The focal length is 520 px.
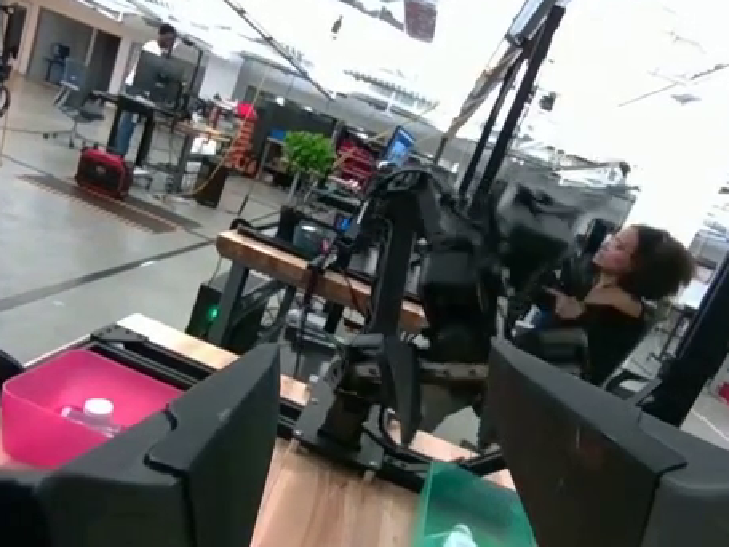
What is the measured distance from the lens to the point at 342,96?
497.7 cm

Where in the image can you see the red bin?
[72,413]

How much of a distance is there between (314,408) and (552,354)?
438mm

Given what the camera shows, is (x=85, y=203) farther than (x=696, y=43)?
Yes

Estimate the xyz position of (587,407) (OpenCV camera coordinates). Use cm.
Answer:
(3.3, 2.0, 7.7)

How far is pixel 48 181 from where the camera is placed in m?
4.905

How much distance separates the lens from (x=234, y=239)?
70.44 inches

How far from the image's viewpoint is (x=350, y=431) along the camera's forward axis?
2.292 ft

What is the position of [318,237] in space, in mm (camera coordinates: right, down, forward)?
(-174, -135, 1952)

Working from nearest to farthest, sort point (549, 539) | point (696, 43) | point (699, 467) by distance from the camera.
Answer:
point (699, 467) < point (549, 539) < point (696, 43)

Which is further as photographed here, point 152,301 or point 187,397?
point 152,301

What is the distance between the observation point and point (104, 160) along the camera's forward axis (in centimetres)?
501.1

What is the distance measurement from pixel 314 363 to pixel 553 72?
3420 millimetres

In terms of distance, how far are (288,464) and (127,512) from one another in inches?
25.62

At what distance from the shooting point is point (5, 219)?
355.6 cm

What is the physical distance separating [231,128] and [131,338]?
487.5 cm

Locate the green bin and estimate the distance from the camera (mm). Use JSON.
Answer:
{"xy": [462, 517], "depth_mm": 656}

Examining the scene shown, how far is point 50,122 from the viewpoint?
5512mm

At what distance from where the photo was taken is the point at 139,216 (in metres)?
4.912
